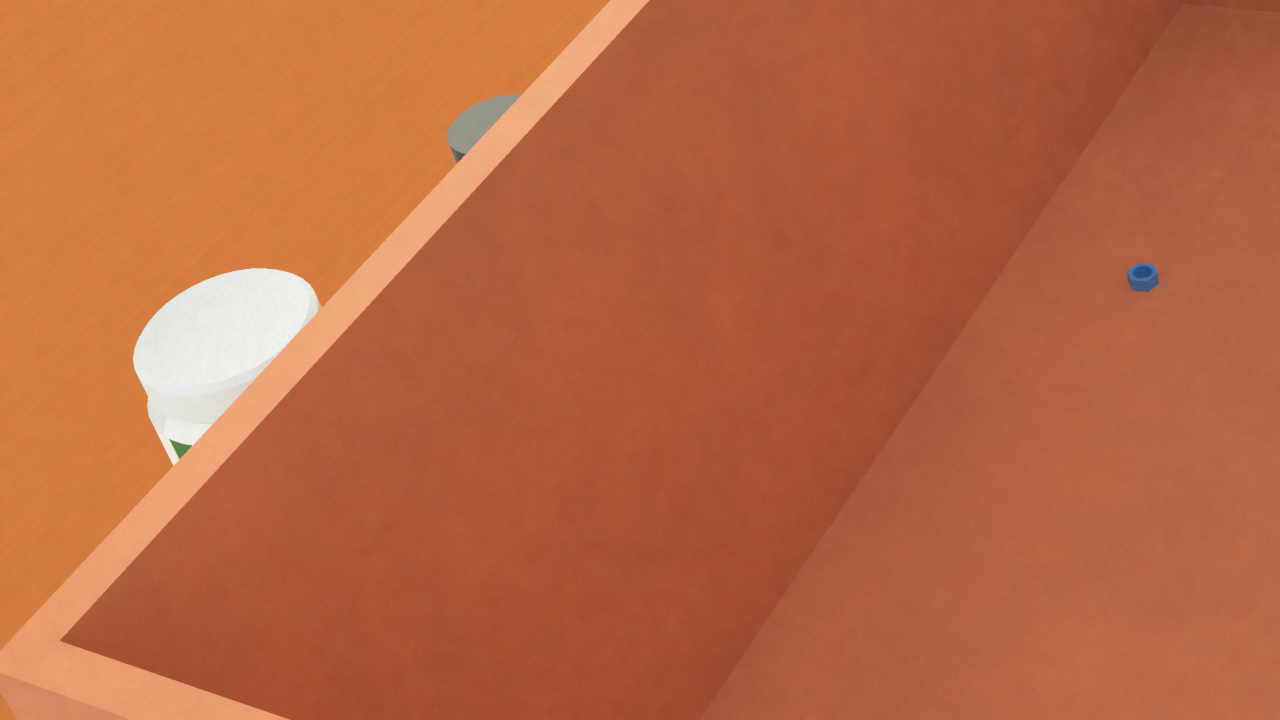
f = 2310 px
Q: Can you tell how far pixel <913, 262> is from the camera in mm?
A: 784 millimetres.
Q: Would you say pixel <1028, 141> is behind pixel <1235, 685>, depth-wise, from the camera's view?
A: Yes.
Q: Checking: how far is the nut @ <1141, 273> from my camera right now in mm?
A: 823 millimetres.
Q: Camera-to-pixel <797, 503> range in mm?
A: 745 millimetres.
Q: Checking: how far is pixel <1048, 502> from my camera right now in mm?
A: 750 millimetres.
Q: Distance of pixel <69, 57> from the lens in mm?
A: 1121 millimetres.
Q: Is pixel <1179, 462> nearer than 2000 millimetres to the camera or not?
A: Yes.
